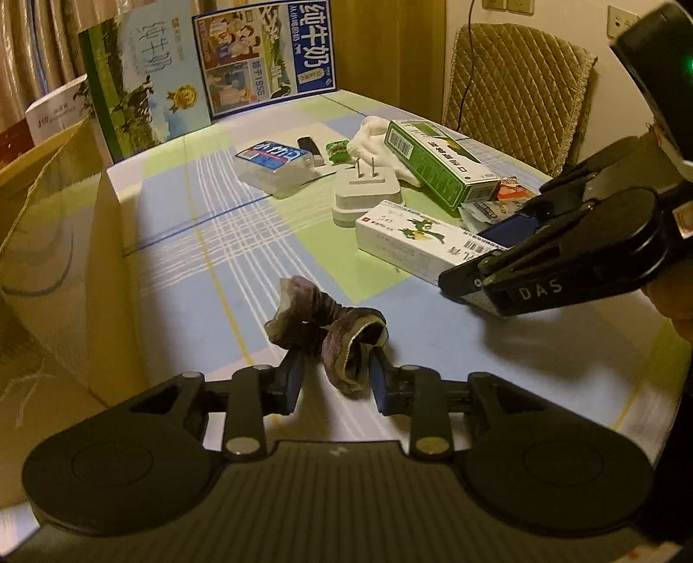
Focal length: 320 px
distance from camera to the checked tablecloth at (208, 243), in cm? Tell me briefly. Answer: The checked tablecloth at (208, 243) appears at a camera distance of 27.6 cm.
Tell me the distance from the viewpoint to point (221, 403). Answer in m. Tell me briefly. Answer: In this image, the depth of point (221, 403) is roughly 0.094 m.
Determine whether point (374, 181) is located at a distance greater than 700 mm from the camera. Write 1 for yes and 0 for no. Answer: 0
